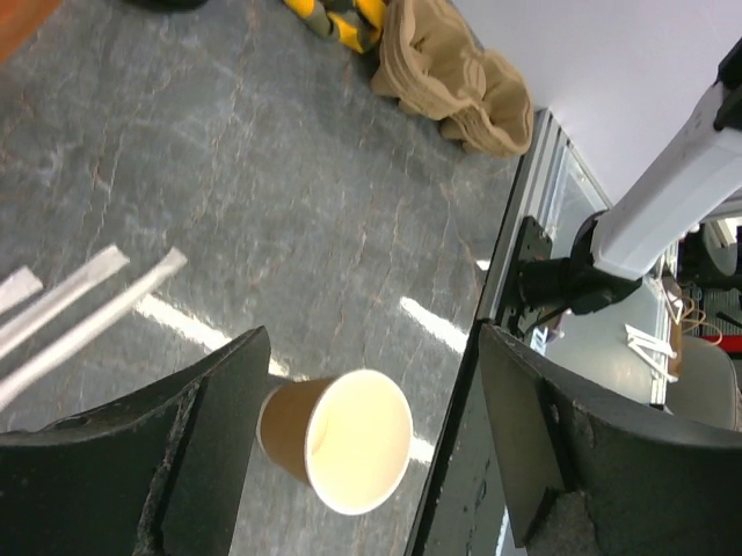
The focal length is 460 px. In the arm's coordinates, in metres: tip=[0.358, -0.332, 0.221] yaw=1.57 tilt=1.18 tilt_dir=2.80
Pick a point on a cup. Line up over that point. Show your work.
Cup: at (339, 431)
Where the gripper would land: (181, 350)
Offset right in the picture: about 0.120 m
Offset up in the picture: about -0.063 m
Picture right, in the arm's axes = (cos(yaw), sin(yaw)) = (cos(1.57), sin(1.57)) = (0.001, 1.000)
Picture up, in the arm's axes = (-sin(yaw), cos(yaw)) = (-1.000, 0.001)
Move = offset right * picture right + offset up * picture up = 0.120 * (0.001, 1.000) + (-0.063) * (-1.000, 0.001) = (0.063, 0.120) m
Goal = tip + move = (0.358, -0.332) + (0.063, 0.120) = (0.421, -0.212) m
Distance to move = sqrt(0.063^2 + 0.120^2) = 0.136 m
Lined up already (within 0.02 m)? 0.136 >= 0.02, so no
